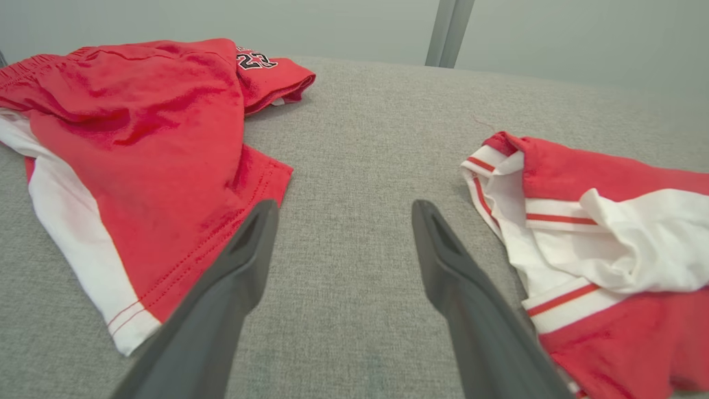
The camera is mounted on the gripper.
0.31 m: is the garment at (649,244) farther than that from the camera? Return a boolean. False
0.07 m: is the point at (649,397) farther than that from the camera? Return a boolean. True
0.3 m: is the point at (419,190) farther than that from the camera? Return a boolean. False
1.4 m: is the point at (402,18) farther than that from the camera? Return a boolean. False
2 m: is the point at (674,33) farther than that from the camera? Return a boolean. False
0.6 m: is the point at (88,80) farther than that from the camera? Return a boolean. False
